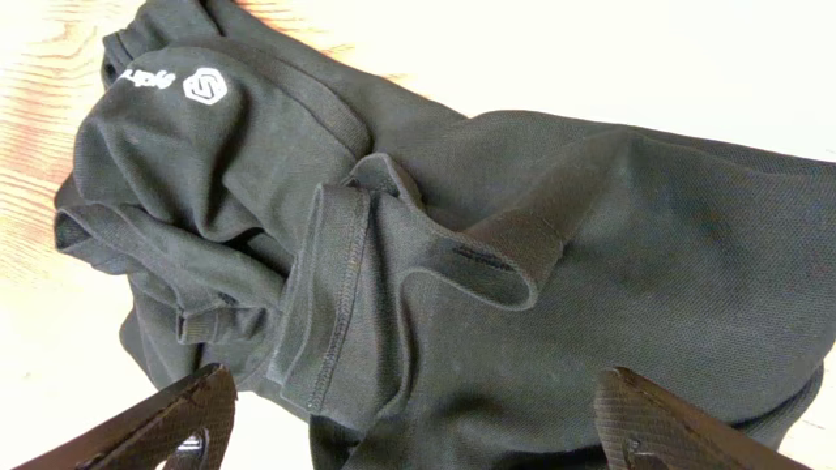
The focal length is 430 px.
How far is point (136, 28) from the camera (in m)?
0.235
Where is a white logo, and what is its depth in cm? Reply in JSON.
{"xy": [204, 85], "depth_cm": 19.7}
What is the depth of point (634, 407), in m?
0.079
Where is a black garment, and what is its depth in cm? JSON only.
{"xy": [416, 259], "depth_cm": 17.1}
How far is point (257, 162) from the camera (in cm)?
20.3
